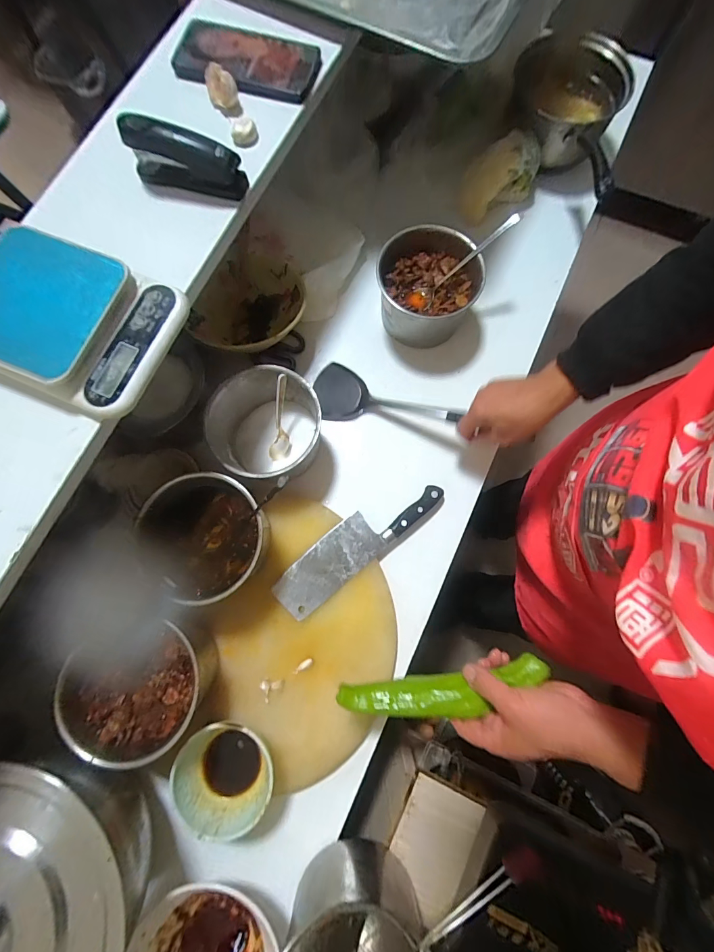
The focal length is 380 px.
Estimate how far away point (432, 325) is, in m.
0.55
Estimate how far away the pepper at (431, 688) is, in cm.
43.1
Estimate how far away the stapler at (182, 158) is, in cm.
39.4
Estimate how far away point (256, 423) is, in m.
0.51
